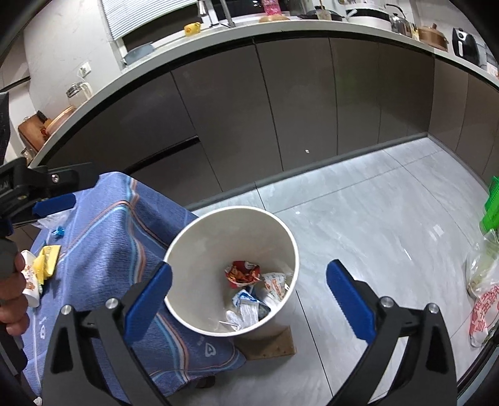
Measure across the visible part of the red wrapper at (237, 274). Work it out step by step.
Real size ≈ 7.5 cm
Edge pixels: (225, 274), (260, 274)
Size in pixels = 260 - 225 = 35 px
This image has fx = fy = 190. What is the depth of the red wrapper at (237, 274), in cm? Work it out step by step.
Depth = focal length × real size / size in pixels = 190 × 7.5 / 35 = 40.7 cm
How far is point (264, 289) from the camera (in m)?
0.400
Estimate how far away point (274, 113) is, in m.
0.762
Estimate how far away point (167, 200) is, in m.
0.400
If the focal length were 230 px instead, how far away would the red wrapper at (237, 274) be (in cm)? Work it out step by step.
Depth = focal length × real size / size in pixels = 230 × 7.5 / 35 = 49.3 cm
